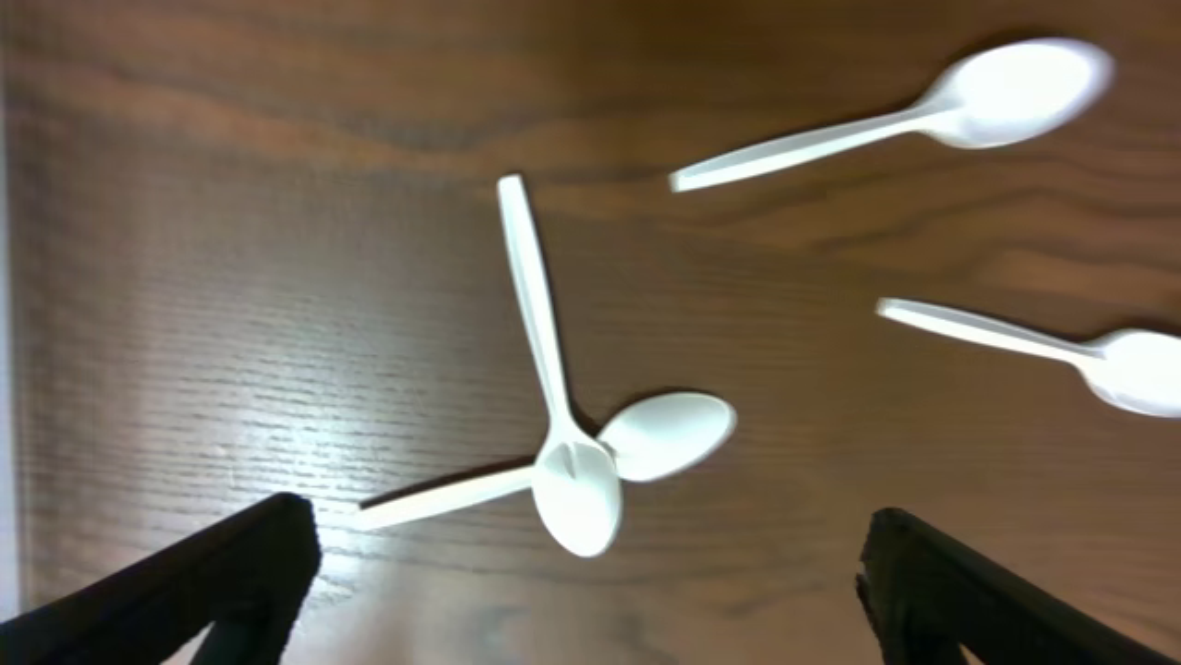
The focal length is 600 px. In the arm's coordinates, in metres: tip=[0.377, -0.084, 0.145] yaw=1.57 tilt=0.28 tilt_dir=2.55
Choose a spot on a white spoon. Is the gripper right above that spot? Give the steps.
White spoon: at (661, 435)
Going straight down, the gripper lands at: (527, 339)
Offset right in the image ≈ 0.058 m
Offset up in the image ≈ -0.044 m
Image right, in the arm's axes = (cos(yaw), sin(yaw)) = (cos(1.57), sin(1.57)) = (0.001, 1.000)
Image up, in the arm's axes = (-sin(yaw), cos(yaw)) = (-1.000, 0.001)
Move = offset right × image right + offset up × image up = 0.058 × (0.001, 1.000) + (-0.044) × (-1.000, 0.001) = (0.044, 0.058) m
Target = tip + move = (0.377, -0.084) + (0.044, 0.058) = (0.421, -0.026) m
Distance to move = √(0.044² + 0.058²) = 0.073 m
Lined up (within 0.02 m)? 0.073 ≥ 0.02, so no
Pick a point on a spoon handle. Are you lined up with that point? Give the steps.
Spoon handle: at (949, 322)
Going straight down, the gripper lands at: (527, 339)
Offset right in the image ≈ 0.190 m
Offset up in the image ≈ 0.004 m
Image right, in the arm's axes = (cos(yaw), sin(yaw)) = (cos(1.57), sin(1.57)) = (0.001, 1.000)
Image up, in the arm's axes = (-sin(yaw), cos(yaw)) = (-1.000, 0.001)
Move = offset right × image right + offset up × image up = 0.190 × (0.001, 1.000) + 0.004 × (-1.000, 0.001) = (-0.004, 0.190) m
Target = tip + move = (0.377, -0.084) + (-0.004, 0.190) = (0.373, 0.106) m
Distance to move = √((-0.004)² + 0.190²) = 0.190 m
Lined up (within 0.02 m)? 0.190 ≥ 0.02, so no
